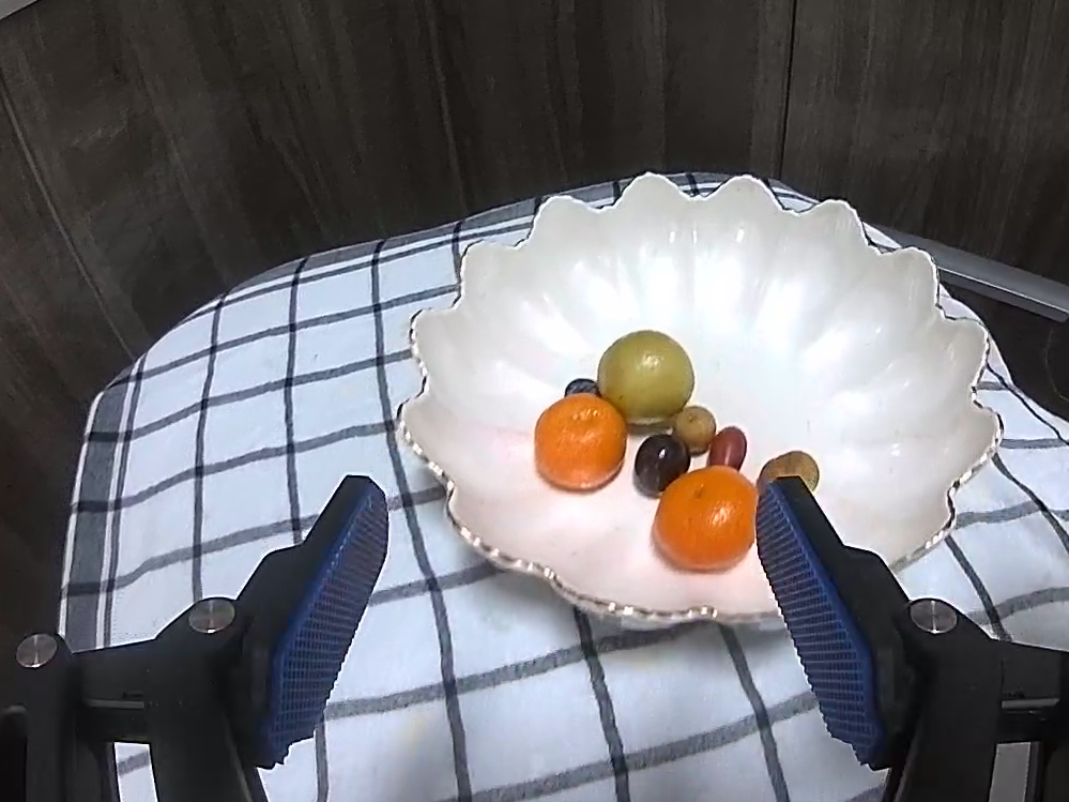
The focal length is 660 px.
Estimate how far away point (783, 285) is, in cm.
38.8
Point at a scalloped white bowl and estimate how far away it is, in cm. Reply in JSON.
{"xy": [820, 338], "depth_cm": 37.1}
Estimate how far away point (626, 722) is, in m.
0.231
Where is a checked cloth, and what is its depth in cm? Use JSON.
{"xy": [528, 774], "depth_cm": 21.6}
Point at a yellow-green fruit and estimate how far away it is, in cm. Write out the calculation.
Position in the image: (646, 367)
Opposite edges: (613, 342), (680, 409)
Span in pixels = sqrt((680 - 613)^2 + (409 - 342)^2) = 95 px
Physical span ≈ 4.7 cm
Distance from the camera = focal length * physical span / span in pixels = 660 * 4.7 / 95 = 32.7 cm
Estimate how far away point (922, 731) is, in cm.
5.5
